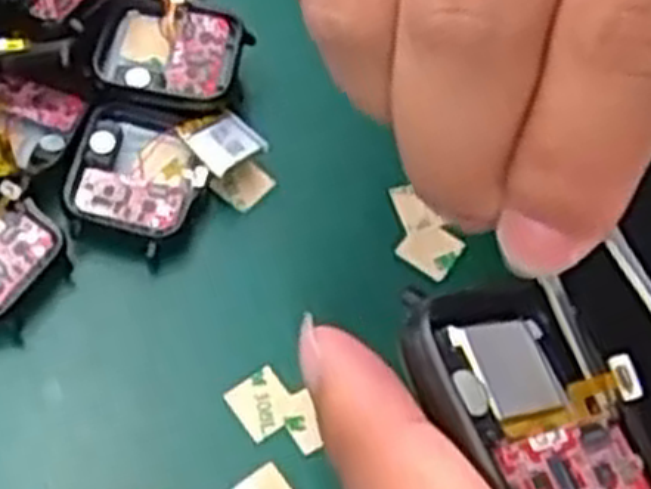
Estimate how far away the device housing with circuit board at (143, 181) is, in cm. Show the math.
Edge pixels: (168, 116), (118, 236)
Real size ≈ 3.8 cm
Size in the image = √((168 − 118)² + (236 − 116)²) = 130 px
Focal length ≈ 1120 px
Distance from the camera = focal length × real size / size in the image = 1120 × 3.8 / 130 = 32.7 cm
